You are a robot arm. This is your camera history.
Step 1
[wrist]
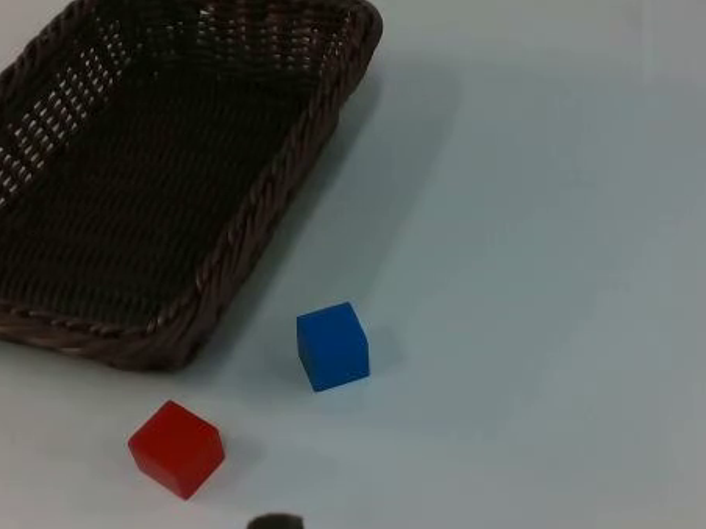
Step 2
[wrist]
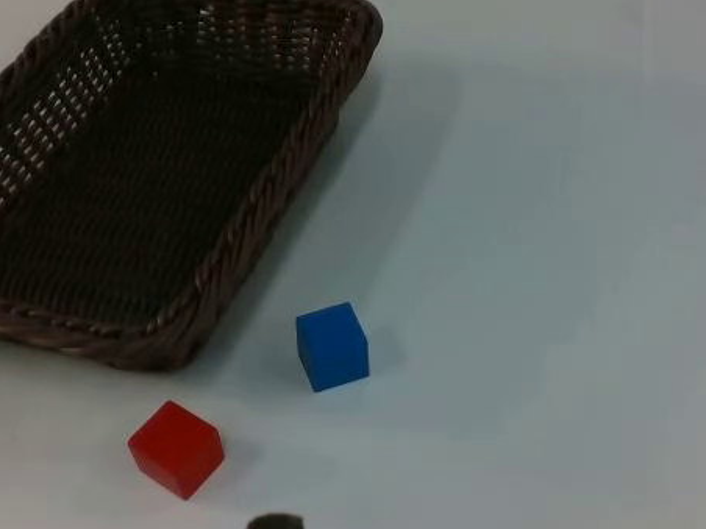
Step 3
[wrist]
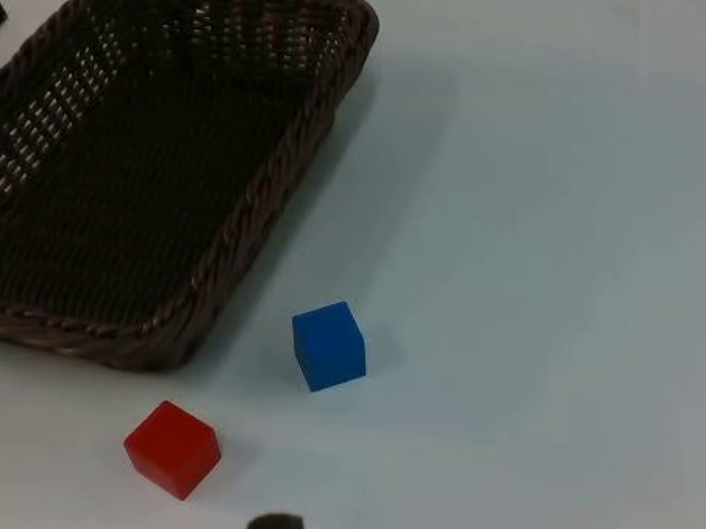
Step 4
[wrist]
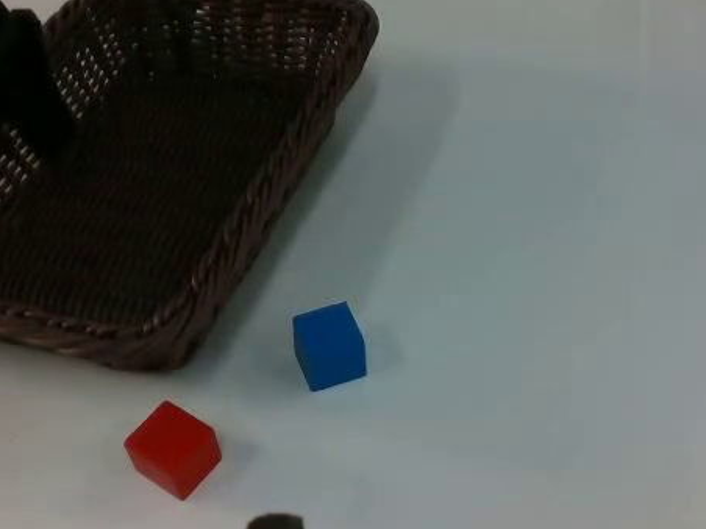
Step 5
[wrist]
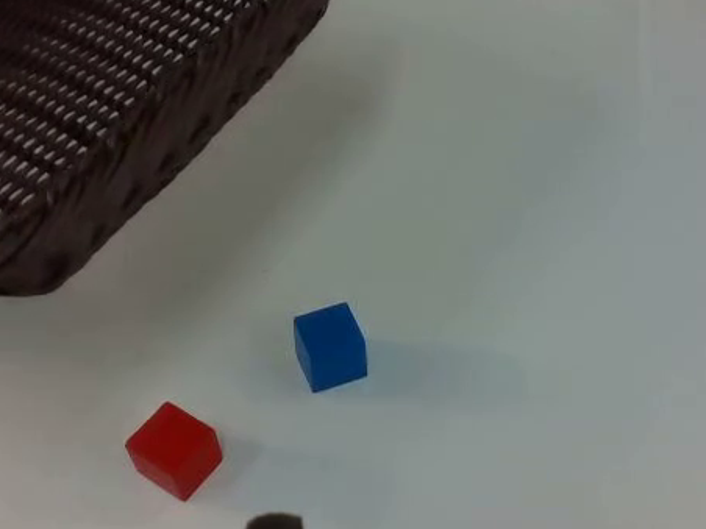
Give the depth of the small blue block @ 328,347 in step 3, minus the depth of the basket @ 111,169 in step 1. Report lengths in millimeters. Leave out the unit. -120
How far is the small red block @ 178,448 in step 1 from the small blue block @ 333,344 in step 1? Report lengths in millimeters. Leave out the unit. 90
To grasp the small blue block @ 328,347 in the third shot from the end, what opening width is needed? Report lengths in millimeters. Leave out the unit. 37
